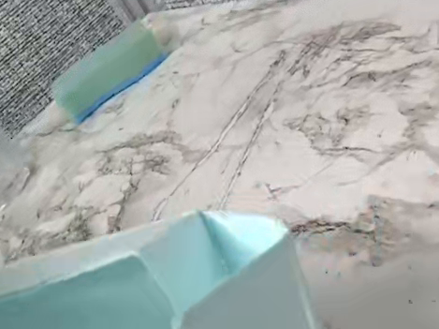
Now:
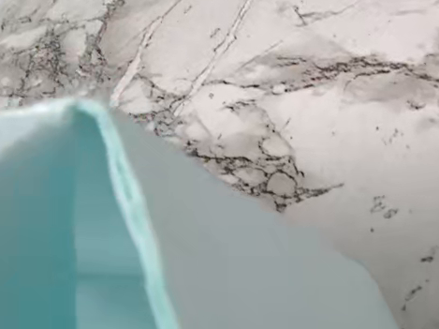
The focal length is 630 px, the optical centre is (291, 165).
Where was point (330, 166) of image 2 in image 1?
hidden
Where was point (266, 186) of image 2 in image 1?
hidden
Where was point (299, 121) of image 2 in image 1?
hidden
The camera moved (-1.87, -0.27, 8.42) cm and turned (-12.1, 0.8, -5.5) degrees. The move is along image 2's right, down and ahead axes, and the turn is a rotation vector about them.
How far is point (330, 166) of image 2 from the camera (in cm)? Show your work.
In image 1: hidden, so can't triangulate
Depth by eye ≈ 21.1 cm
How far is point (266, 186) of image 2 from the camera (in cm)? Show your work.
In image 1: hidden, so can't triangulate
Depth by eye ≈ 21.8 cm
